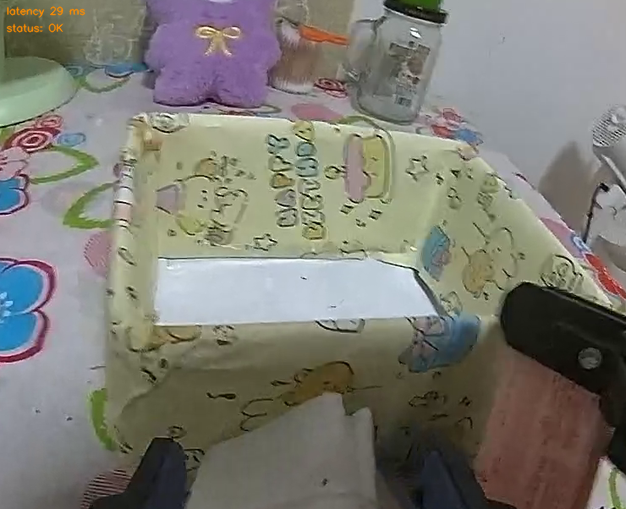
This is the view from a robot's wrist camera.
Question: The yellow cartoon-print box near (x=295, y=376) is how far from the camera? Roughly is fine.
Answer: 148 millimetres.

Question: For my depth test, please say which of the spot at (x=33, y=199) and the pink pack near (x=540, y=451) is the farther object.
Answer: The spot at (x=33, y=199).

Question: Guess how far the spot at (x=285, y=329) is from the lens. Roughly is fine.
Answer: 142 millimetres.

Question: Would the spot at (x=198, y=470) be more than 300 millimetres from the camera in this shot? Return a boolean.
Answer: False

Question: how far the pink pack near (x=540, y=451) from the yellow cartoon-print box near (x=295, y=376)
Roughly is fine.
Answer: 74 millimetres.

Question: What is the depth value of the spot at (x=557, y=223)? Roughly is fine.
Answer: 480 millimetres.

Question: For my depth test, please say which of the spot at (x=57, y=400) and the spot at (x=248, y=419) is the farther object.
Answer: The spot at (x=57, y=400).

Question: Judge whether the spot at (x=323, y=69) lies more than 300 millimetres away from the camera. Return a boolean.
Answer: True

